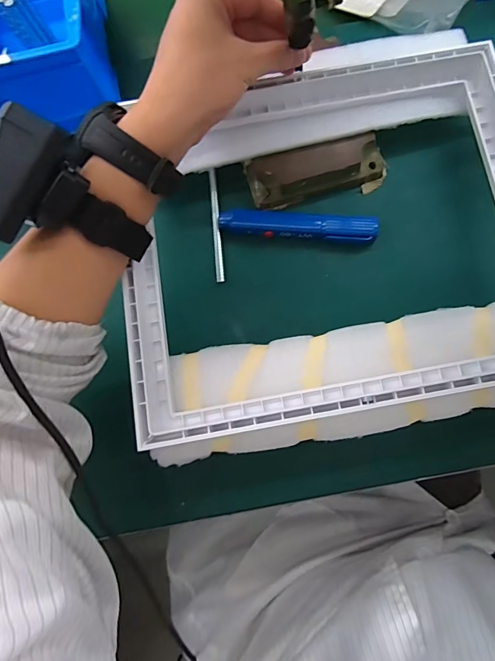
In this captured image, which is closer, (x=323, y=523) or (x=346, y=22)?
(x=346, y=22)

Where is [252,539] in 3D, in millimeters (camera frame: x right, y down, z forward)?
(11, 247, 486)

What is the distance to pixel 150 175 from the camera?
247 mm

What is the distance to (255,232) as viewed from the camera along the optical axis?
13.96 inches

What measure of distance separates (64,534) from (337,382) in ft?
0.630

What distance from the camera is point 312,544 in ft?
1.496

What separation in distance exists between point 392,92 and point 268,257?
0.180 metres

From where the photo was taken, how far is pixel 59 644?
0.690ft

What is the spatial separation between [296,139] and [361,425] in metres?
0.248

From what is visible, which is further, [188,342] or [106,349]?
[188,342]

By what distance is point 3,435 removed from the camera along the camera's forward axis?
0.252 metres

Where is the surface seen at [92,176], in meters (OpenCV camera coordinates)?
(-0.092, -0.094, 0.239)

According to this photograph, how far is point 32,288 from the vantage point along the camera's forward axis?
0.794 ft

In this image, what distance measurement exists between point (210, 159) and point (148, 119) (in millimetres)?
107

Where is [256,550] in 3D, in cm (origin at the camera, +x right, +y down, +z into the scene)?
(1.4, 25.4, 47.4)

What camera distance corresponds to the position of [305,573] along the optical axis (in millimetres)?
443

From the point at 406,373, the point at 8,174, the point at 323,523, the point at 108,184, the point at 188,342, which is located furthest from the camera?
the point at 323,523

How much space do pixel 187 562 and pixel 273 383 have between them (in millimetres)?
342

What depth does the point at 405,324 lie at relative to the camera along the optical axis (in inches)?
11.49

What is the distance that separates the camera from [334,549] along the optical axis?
1.465ft

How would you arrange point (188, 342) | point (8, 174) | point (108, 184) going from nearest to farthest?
point (8, 174)
point (108, 184)
point (188, 342)

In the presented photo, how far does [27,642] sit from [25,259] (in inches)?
7.22

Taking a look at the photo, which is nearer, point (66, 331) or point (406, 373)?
point (66, 331)
